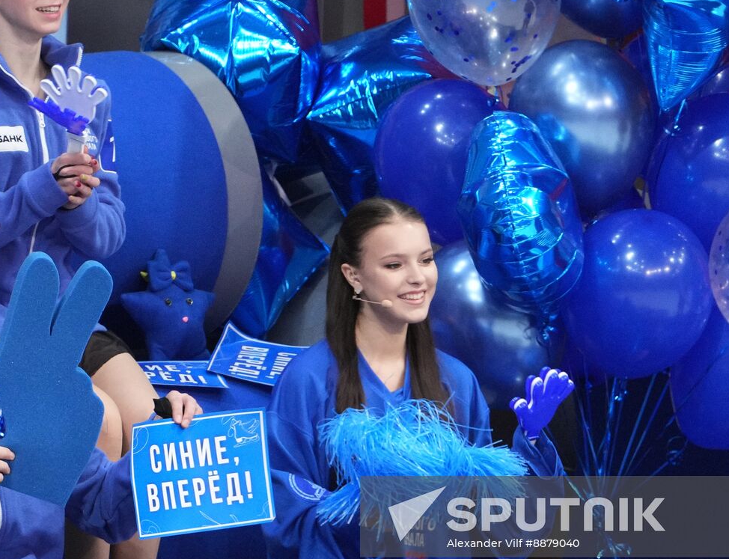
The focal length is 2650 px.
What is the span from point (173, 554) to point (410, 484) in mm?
1311

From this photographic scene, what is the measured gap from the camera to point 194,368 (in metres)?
6.20

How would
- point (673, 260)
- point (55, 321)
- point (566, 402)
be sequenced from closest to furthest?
point (55, 321) < point (673, 260) < point (566, 402)

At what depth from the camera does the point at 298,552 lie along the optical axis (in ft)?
15.4

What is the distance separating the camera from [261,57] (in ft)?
23.9

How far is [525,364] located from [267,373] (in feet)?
2.25

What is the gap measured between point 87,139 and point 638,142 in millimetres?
1371

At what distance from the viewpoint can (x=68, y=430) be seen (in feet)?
12.7

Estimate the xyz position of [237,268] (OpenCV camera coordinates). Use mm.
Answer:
(-336, -30, 7019)

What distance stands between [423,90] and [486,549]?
1.80 metres

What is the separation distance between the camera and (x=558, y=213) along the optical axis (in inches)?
217

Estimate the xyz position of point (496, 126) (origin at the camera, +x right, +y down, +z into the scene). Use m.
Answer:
(0.28, -0.33, 5.65)

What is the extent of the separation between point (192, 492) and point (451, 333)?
6.66 feet

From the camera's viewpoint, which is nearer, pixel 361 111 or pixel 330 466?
pixel 330 466

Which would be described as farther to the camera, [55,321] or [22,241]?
[22,241]

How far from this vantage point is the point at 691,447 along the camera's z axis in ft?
22.2

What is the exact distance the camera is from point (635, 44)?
6180mm

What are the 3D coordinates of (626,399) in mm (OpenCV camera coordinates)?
(682, 314, 6919)

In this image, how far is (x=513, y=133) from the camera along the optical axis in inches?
219

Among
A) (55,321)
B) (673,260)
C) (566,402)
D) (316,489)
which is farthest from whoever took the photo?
(566,402)

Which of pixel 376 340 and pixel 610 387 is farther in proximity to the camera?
pixel 610 387

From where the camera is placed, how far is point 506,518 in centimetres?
478

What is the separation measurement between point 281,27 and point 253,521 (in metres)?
3.54
